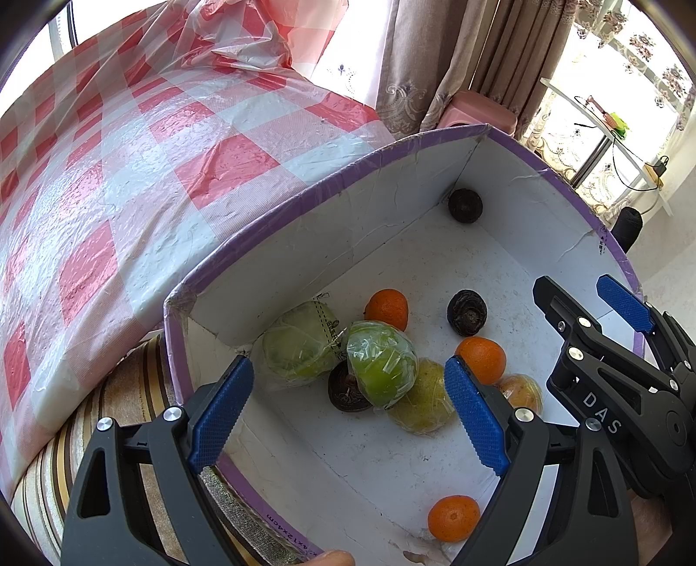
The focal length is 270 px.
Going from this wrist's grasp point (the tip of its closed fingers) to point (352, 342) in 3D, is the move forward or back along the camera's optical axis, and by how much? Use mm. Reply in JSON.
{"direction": "forward", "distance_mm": 26}

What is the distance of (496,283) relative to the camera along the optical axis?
10.11 inches

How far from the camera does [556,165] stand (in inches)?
45.35

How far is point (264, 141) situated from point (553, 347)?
0.34m

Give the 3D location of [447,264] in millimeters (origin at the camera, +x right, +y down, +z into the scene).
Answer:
(100, -25, 261)

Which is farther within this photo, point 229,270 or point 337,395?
point 337,395

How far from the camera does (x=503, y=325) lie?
0.24m

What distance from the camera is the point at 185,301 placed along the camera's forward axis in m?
0.10

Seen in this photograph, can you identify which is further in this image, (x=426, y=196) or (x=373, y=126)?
(x=426, y=196)

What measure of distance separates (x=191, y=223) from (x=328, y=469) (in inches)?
7.46

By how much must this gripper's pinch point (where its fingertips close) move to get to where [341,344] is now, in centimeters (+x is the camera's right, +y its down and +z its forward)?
(-0.5, 0.1, 3.9)

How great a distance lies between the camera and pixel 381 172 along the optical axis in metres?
0.17

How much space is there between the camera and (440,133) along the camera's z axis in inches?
7.05

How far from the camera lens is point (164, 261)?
0.366 ft

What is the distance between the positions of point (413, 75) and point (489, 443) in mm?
1058

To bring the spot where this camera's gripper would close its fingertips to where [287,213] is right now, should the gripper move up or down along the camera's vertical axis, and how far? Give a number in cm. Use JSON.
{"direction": "up", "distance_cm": 7.3}

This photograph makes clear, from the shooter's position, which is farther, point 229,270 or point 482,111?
point 482,111

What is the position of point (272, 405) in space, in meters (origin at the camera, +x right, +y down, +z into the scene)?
(-0.059, 0.089, 0.185)

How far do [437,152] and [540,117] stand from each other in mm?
1485

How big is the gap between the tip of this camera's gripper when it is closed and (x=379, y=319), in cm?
7.0

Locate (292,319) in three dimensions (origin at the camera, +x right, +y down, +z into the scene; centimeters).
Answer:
(-4.2, 2.3, 19.1)

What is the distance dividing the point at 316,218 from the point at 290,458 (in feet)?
0.50

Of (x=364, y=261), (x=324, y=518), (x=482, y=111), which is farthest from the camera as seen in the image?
(x=482, y=111)

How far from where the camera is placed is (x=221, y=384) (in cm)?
8.3

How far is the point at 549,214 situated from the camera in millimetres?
215

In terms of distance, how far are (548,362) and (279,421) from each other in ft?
0.89

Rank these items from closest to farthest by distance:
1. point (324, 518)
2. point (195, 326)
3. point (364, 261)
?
point (195, 326) < point (324, 518) < point (364, 261)
